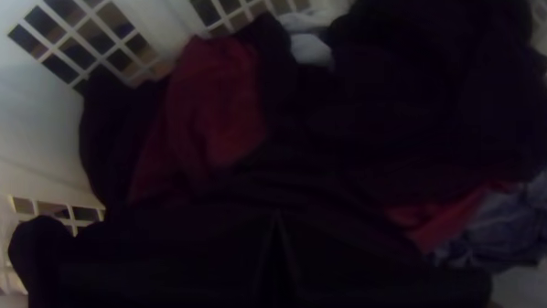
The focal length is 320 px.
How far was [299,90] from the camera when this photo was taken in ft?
0.709

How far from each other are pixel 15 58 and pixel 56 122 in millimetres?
70

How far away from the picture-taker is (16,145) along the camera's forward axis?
7.73 inches

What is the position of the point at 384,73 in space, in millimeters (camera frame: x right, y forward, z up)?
(73, 192, 52)

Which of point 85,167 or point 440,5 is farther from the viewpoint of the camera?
point 85,167

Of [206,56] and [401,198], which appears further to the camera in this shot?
[206,56]

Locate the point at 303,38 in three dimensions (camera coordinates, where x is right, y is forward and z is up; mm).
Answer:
(27, 272, 104)

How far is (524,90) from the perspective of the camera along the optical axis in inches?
5.68

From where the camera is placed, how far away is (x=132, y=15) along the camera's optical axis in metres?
0.206

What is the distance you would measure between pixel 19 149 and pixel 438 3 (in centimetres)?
35.7

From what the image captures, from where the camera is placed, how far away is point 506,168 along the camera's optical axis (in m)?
0.142

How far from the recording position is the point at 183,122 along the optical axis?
0.220 meters

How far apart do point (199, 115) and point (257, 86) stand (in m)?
0.046

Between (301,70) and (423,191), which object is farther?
(301,70)

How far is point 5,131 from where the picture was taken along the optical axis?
0.187 meters

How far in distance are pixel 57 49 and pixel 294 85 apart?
0.186 metres

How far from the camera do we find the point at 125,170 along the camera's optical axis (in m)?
0.224
